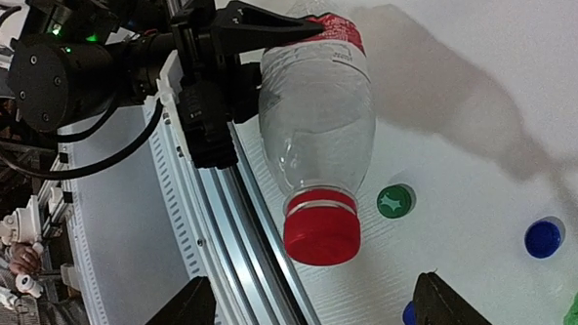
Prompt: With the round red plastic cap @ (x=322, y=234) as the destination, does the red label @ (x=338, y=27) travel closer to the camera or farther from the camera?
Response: Closer.

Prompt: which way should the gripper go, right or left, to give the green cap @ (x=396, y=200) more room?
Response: Left.

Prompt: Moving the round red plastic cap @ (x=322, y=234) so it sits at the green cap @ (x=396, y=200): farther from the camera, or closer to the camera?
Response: Farther.

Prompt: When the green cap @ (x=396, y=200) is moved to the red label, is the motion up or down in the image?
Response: Up.

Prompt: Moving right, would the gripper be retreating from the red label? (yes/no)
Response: No.

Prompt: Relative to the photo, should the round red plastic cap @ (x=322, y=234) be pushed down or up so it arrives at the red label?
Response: Up.

